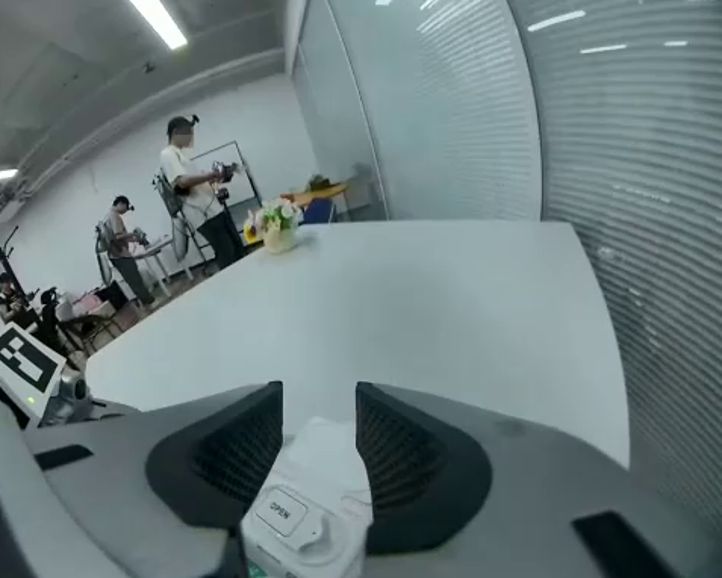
Input: Can you tell me which is farther away, the surface at column 463, row 318 or the surface at column 410, row 74?
Output: The surface at column 410, row 74
Input: The surface at column 441, row 211 — depth?
Output: 1100 mm
Input: Camera-to-surface at column 277, row 64 range?
Output: 2801 mm
Input: What distance is the surface at column 342, row 135 from the camera at?
Output: 1951 mm
Input: Find the real distance, not the image one, between the surface at column 410, row 74 and the surface at column 441, row 211.
Output: 652 mm
Input: Depth reading at the surface at column 406, row 250?
Output: 578 mm
Input: Where along the depth axis is the surface at column 303, row 152, counting from the camera?
Output: 3634 mm
